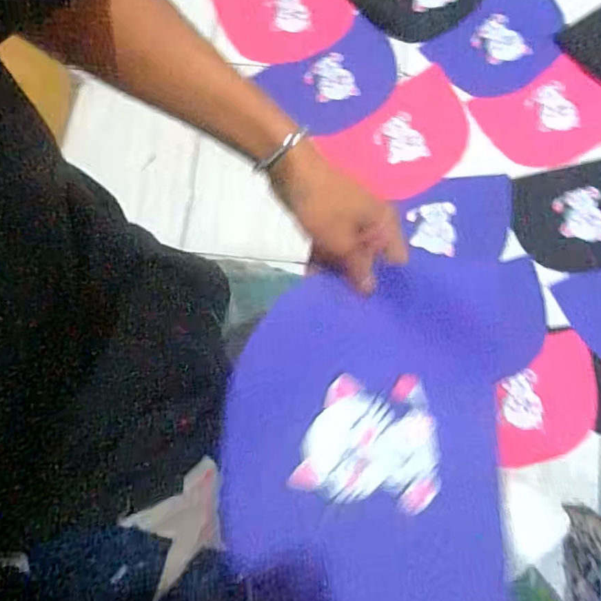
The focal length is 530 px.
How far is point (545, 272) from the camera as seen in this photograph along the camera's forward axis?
38.51 inches

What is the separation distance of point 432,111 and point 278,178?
30.51 inches

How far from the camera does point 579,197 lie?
3.175 feet

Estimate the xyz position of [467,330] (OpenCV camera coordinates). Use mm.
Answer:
(318, 54, 996)

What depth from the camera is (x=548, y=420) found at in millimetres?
949

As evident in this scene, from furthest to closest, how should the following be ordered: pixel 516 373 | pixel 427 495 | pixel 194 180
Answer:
pixel 194 180
pixel 516 373
pixel 427 495

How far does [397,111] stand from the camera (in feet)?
3.384

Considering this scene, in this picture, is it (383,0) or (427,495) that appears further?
(383,0)

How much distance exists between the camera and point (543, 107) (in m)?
0.989

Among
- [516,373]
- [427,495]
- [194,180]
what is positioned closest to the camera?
[427,495]

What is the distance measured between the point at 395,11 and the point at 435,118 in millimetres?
253

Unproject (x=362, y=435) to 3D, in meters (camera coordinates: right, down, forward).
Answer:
(0.049, 0.101, 0.419)

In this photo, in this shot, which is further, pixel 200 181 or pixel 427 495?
pixel 200 181

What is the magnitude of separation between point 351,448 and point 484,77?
88.7cm

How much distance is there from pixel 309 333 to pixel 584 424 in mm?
518

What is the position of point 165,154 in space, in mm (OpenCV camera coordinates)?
(-282, -312, 1112)

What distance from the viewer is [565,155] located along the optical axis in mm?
977

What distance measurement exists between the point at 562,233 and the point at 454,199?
8.49 inches

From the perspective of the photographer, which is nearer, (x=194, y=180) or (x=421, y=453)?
(x=421, y=453)

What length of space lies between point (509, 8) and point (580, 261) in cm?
54.2

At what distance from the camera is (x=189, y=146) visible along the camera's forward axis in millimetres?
1103

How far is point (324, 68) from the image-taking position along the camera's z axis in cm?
105.4

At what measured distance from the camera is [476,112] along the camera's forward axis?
1.013m
